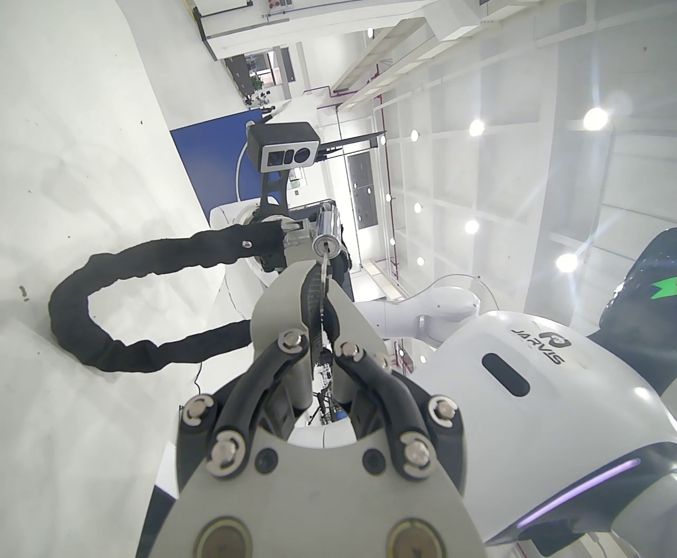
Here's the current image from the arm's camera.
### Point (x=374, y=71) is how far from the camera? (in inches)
The camera is 220.6 in from point (x=374, y=71).

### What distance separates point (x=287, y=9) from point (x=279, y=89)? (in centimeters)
It comes to 207.7 cm.

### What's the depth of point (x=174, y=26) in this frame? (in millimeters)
Roughly 2884 mm from the viewpoint.

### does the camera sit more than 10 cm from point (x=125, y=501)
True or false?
true

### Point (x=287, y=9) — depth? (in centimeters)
I'd say 358.8 cm.

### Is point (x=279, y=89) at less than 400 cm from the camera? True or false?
false

